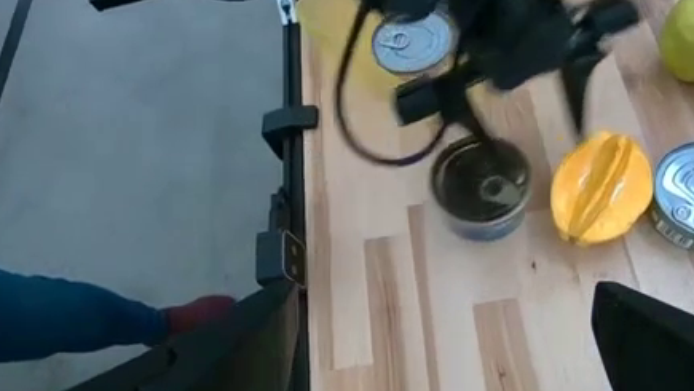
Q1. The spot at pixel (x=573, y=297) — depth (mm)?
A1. Looks like 400 millimeters.

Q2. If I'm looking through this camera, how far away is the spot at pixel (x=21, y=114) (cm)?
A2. Roughly 205 centimeters from the viewpoint.

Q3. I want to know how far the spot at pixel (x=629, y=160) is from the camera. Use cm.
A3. About 39 centimeters from the camera.

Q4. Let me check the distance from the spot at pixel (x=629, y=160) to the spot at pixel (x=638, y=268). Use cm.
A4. About 9 centimeters, straight-line.

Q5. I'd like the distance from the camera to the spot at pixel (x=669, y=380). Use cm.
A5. It's roughly 8 centimeters from the lens.

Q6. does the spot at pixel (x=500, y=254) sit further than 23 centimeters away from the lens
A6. yep

